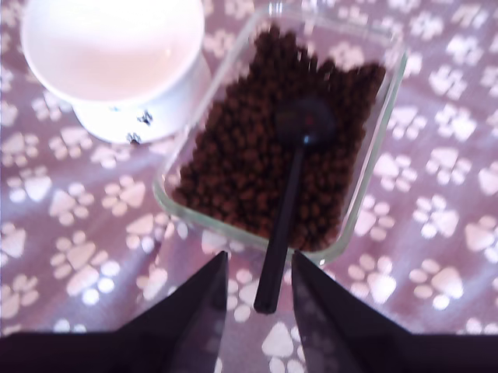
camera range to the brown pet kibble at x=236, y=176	22.3 cm
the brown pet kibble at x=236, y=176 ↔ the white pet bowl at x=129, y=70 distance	12.5 cm
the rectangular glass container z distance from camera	34.1 cm
